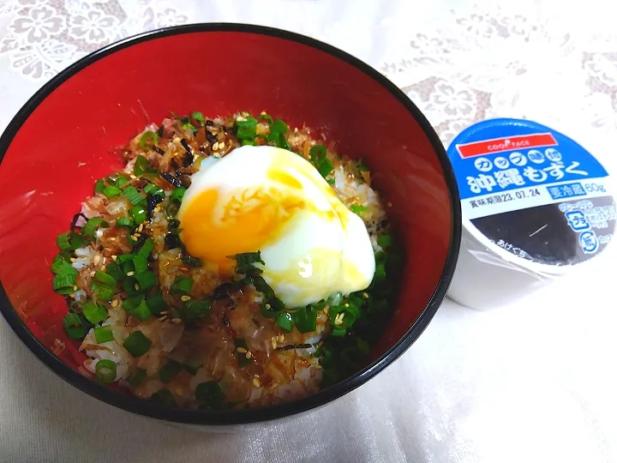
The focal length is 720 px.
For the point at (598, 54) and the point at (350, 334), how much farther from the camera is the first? About 9.5 centimeters
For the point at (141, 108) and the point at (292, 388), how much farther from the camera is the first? About 4.7 centimeters
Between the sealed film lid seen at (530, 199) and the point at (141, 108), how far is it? About 15.2 centimeters
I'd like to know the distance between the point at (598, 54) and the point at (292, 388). About 22.8 centimeters
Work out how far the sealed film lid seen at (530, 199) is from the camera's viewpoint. About 26.5 centimeters
